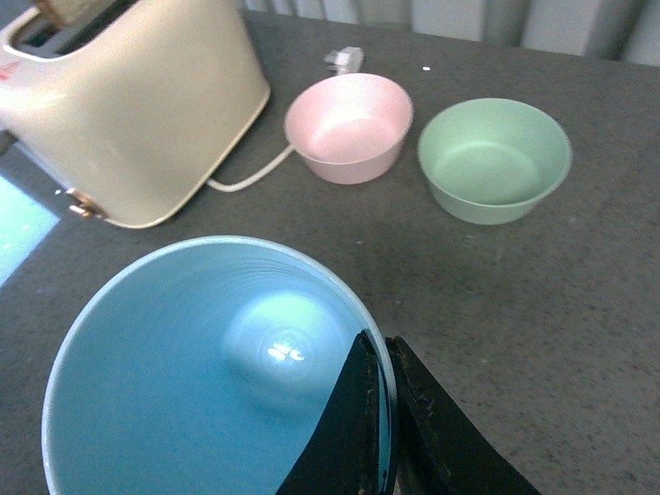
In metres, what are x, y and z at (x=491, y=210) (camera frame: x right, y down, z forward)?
(0.124, -0.032, 0.315)

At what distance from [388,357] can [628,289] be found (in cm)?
30.7

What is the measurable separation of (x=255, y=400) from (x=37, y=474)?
29.0cm

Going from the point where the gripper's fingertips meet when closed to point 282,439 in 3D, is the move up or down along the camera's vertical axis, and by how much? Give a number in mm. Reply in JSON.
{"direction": "down", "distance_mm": 44}

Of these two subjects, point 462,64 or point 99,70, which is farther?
point 462,64

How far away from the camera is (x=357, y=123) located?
1.392 ft

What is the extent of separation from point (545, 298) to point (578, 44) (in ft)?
0.99

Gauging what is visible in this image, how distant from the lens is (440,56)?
1.541 feet

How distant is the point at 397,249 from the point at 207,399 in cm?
24.3

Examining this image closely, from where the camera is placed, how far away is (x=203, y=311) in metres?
0.14

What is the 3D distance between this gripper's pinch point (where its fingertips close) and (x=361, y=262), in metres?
0.26

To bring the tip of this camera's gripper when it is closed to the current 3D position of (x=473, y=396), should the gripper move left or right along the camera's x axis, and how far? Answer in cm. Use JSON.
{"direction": "right", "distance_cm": 9.4}

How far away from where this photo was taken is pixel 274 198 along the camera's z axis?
0.41m

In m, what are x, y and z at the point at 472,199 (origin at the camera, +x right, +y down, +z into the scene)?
(0.126, -0.047, 0.362)

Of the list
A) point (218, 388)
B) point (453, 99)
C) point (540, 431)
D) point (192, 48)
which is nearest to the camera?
point (218, 388)

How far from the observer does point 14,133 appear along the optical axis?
0.30m

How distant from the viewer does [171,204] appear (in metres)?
0.39

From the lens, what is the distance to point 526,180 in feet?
1.17

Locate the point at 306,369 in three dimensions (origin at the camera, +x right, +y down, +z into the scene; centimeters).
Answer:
(-0.9, 4.4, 15.3)

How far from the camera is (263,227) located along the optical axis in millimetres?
391

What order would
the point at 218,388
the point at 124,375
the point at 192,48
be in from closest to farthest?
the point at 124,375 < the point at 218,388 < the point at 192,48

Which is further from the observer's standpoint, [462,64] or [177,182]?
[462,64]

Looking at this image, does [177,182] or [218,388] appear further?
[177,182]

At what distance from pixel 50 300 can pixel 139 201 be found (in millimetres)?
139

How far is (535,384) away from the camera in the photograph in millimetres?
286

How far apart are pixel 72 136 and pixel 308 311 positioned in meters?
0.26

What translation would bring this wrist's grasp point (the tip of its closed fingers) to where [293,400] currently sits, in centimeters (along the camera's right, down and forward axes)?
(-2.2, 3.2, 5.1)
